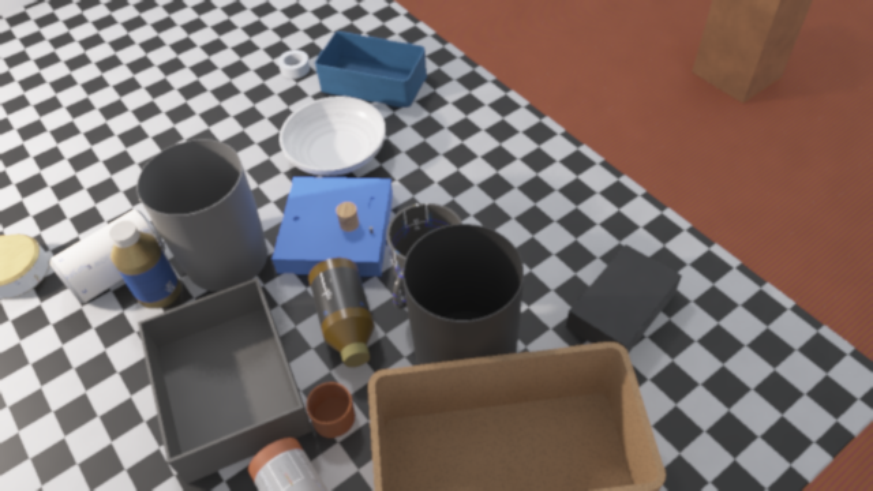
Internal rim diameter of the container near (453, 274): 11.6 cm
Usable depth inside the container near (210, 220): 15.1 cm
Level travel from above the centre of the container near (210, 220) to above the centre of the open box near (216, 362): 19.2 cm
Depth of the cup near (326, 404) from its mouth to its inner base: 3.3 cm
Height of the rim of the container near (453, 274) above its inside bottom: 16.2 cm
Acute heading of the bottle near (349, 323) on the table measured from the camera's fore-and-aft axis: 14 deg
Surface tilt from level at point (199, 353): 0 deg
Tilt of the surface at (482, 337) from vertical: 0 deg
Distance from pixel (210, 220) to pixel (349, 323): 19.4 cm
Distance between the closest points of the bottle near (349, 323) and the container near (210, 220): 7.9 cm
